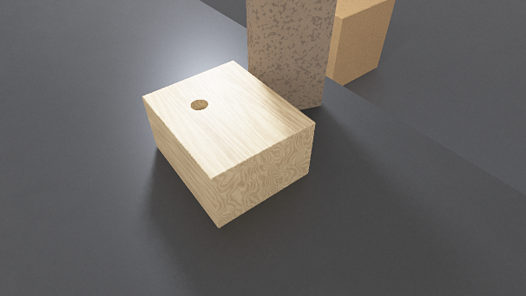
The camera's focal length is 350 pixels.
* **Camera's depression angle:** 45 degrees
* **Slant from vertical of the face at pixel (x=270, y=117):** 90 degrees
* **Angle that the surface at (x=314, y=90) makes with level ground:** 90 degrees
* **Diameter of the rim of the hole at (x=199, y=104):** 1.5 centimeters
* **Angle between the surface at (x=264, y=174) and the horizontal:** 90 degrees
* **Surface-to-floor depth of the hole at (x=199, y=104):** 0.9 centimeters
